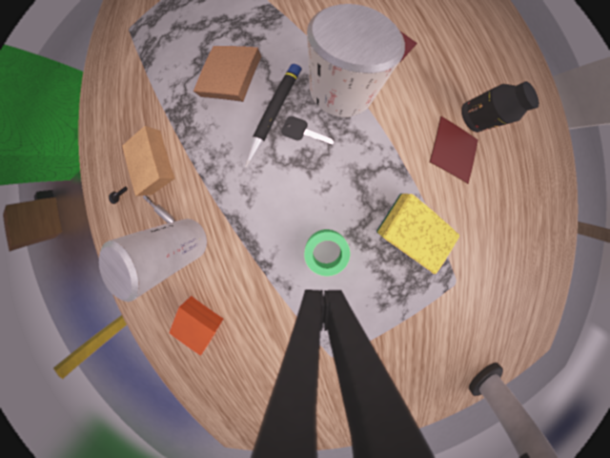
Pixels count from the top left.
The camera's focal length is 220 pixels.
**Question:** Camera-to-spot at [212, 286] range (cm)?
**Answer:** around 26.9 centimetres

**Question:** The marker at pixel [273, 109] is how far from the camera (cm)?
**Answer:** around 21.1 centimetres

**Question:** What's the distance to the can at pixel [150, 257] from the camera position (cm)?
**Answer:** around 14.8 centimetres

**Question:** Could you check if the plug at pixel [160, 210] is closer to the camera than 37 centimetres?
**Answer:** yep

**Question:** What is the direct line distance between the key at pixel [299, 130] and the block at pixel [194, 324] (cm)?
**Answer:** around 27.0 centimetres

